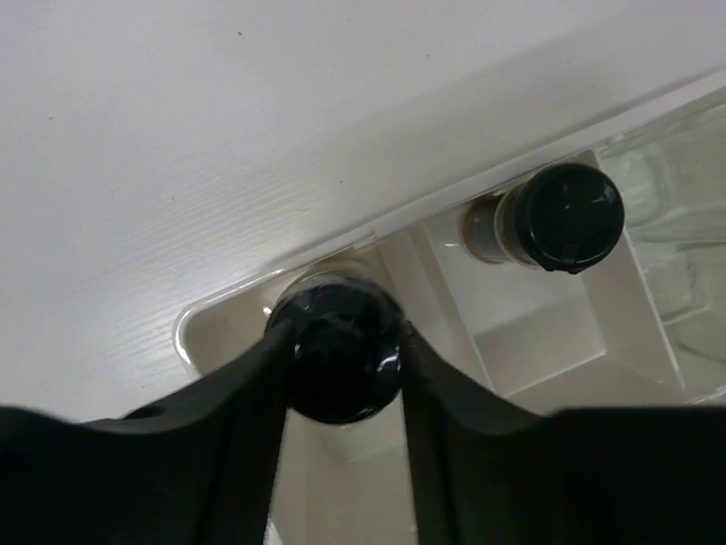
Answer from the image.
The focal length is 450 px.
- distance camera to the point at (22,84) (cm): 26.4
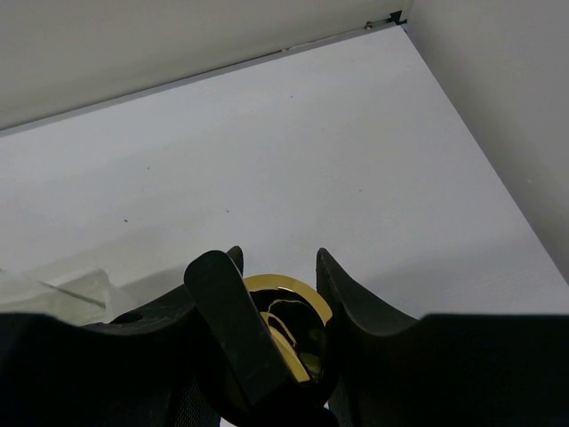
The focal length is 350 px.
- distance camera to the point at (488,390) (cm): 3.0
